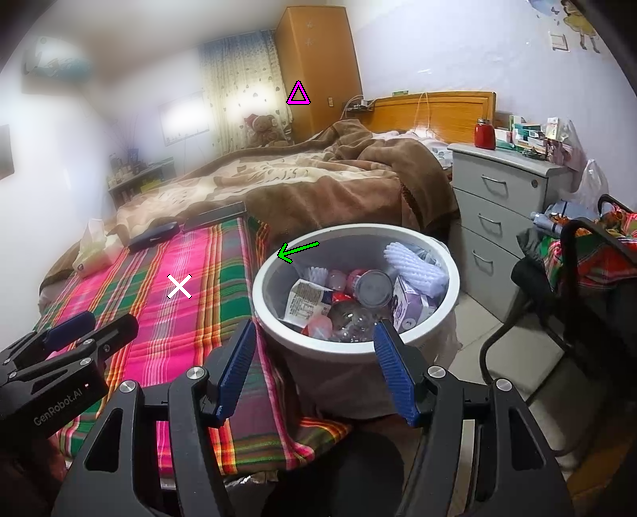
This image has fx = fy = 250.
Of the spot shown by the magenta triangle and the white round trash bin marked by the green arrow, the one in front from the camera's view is the white round trash bin marked by the green arrow.
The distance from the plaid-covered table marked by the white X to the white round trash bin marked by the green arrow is 6 in.
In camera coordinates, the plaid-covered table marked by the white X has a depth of 13 in.
